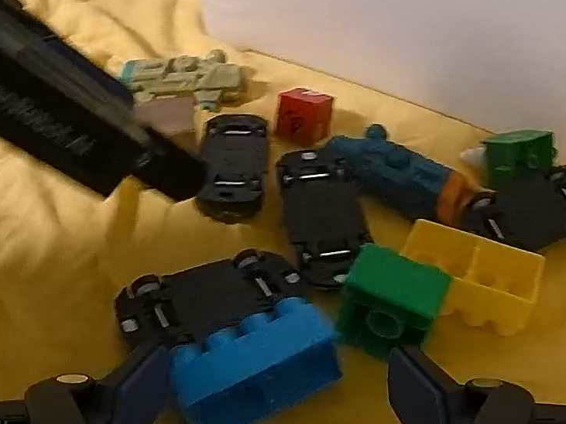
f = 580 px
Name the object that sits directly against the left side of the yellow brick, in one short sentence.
A green brick sits directly against the left side of the yellow brick.
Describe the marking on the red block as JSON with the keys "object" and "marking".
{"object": "red block", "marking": "dark mark on one face"}
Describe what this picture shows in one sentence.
Toy bricks, overturned black toy cars and other small toys lie scattered on a yellow cloth, with dark gripper parts at the edges of the view.
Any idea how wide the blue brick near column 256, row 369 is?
3.0 cm
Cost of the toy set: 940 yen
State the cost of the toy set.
940 yen
